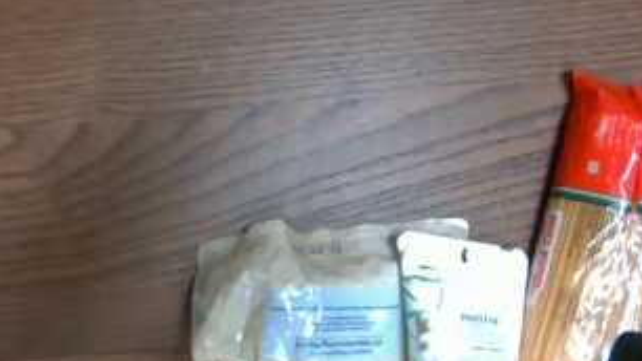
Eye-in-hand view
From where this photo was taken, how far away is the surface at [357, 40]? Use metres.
around 0.377 m
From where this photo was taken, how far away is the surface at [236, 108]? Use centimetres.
around 36.6 cm
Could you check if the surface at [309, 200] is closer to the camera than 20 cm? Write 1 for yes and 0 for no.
0
